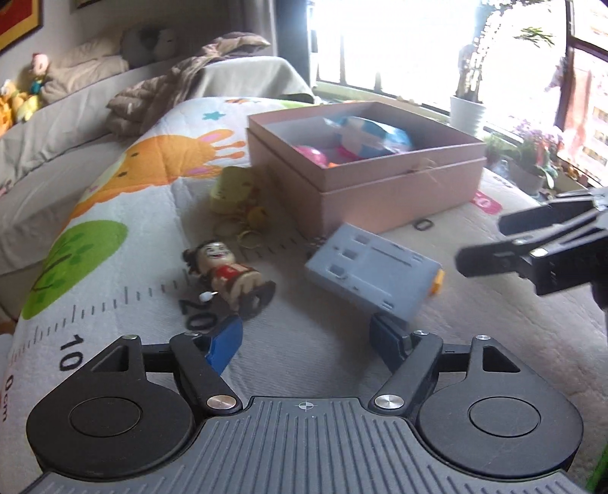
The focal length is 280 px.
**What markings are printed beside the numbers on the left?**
Short ruler-like lines

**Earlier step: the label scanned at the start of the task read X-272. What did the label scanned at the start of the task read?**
The label read X-272.

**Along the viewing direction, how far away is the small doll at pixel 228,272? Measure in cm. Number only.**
16.9

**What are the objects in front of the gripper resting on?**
They are resting on a light, padded cloth with colourful prints.

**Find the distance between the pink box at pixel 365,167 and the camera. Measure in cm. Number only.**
18.8

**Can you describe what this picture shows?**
A black gripper faces a small toy figure and a flat grey plastic item, with an open pink box behind them.

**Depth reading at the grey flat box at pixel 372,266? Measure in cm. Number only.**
17.3

